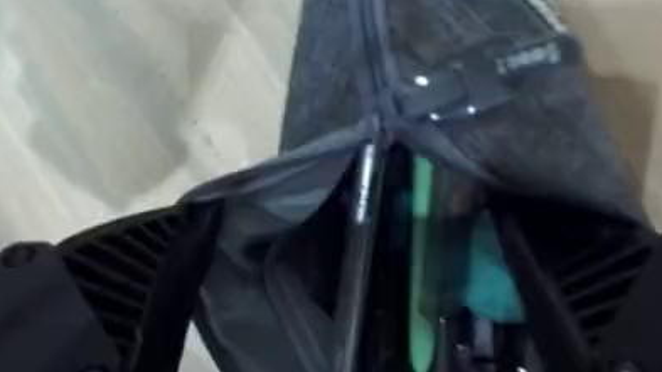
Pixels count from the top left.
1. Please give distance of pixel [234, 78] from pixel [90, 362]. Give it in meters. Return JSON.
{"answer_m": 0.175}
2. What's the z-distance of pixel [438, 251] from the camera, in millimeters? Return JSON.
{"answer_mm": 224}
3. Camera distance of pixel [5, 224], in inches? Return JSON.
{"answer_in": 13.4}
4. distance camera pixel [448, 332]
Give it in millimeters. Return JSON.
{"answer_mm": 234}
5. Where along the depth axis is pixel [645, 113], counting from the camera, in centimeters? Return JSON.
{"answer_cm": 21.4}
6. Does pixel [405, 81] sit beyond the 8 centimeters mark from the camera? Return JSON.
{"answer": true}
